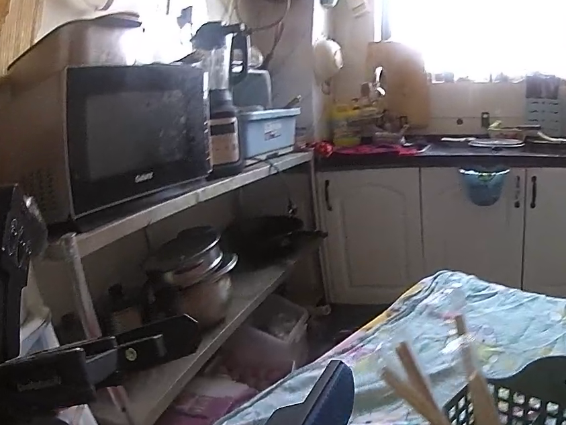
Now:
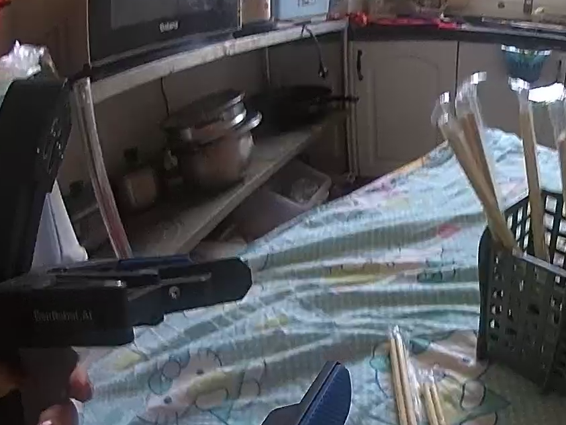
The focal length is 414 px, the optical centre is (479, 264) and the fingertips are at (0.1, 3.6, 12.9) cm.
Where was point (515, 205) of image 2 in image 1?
[455, 397]
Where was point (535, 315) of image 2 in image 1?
out of view
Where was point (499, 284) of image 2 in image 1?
out of view
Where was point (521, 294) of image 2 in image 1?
out of view
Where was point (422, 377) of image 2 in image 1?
out of view
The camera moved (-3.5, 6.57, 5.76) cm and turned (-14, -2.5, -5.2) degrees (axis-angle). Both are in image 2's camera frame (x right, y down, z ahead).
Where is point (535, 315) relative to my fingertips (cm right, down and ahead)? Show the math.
Match in image 1: out of view, so can't triangulate
Estimated depth ≈ 26.6 cm
Right of the camera = (x - centre x) · depth / focal length = (535 - 479) · 26.6 / 414 = 3.6 cm
Down from the camera = (y - centre y) · depth / focal length = (315 - 264) · 26.6 / 414 = 3.3 cm
Offset = (right, down, depth) - fingertips = (3.6, 3.3, 26.6) - (0.1, 3.6, 12.9) = (3.5, -0.3, 13.7) cm
Between the fingers? no
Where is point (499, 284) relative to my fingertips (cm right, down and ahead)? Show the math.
Match in image 1: out of view, so can't triangulate
Estimated depth ≈ 27.1 cm
Right of the camera = (x - centre x) · depth / focal length = (499 - 479) · 27.1 / 414 = 1.3 cm
Down from the camera = (y - centre y) · depth / focal length = (284 - 264) · 27.1 / 414 = 1.3 cm
Offset = (right, down, depth) - fingertips = (1.3, 1.3, 27.1) - (0.1, 3.6, 12.9) = (1.2, -2.3, 14.2) cm
Between the fingers? no
